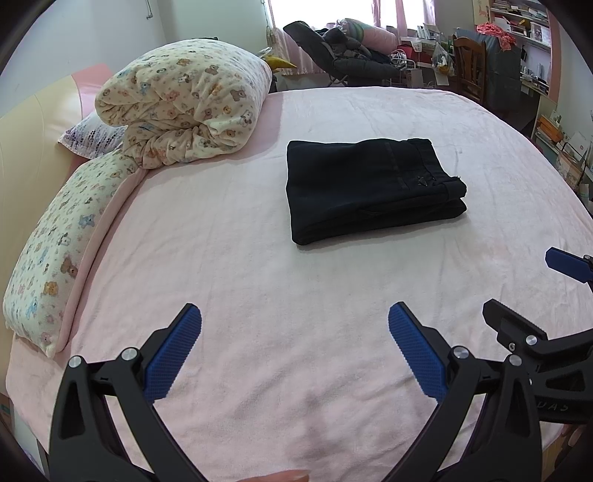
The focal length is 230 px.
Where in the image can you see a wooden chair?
(471, 62)

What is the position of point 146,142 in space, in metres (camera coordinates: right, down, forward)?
(-0.441, -0.299, 0.521)

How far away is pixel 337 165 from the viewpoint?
15.30 inches

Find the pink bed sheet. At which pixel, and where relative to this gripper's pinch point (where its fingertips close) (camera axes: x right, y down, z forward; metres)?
(259, 296), offset (-0.046, 0.036, 0.158)

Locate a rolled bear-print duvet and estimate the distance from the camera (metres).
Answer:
(185, 99), 0.443 metres

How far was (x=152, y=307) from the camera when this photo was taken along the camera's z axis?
0.291 m

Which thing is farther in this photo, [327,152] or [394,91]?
[394,91]

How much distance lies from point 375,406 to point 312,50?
1.803 meters

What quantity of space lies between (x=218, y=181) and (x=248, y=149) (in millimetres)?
145

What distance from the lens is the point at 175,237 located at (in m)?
0.382

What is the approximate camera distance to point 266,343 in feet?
0.806

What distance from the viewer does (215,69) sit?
0.423 m

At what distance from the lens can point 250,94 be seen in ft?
1.585

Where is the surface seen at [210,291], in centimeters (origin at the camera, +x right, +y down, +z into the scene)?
(-11.9, 6.9, 30.2)

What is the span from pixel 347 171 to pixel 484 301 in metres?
0.314

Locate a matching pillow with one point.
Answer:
[55, 252]

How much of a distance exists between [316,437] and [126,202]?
66.6 centimetres

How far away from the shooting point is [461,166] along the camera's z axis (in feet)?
1.378

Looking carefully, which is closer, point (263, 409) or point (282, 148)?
point (263, 409)

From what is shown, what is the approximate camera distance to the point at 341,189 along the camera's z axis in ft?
1.197

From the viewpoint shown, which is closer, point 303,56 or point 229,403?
point 229,403
